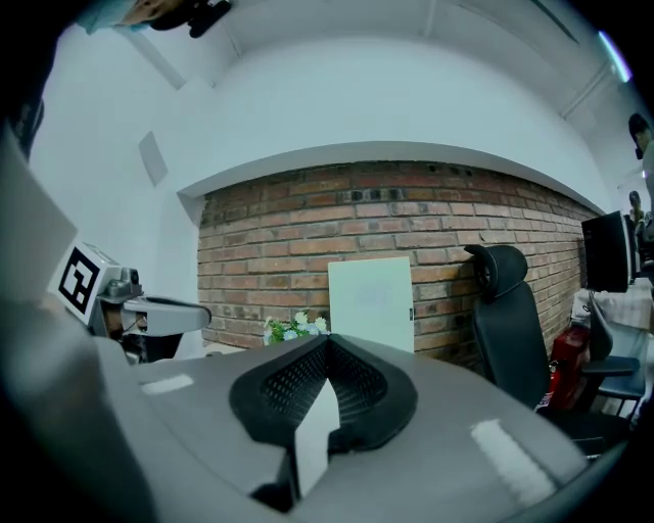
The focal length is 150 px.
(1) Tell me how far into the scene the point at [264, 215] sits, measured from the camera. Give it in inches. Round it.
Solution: ~22 inches
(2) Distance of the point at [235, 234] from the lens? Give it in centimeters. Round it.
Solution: ~57 centimeters
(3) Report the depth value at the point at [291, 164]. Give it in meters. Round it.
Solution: ~0.48 meters
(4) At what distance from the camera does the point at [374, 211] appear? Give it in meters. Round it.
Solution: ~0.51 meters
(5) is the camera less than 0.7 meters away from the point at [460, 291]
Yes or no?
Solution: yes
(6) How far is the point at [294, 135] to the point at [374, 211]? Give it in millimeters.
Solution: ~364 millimeters
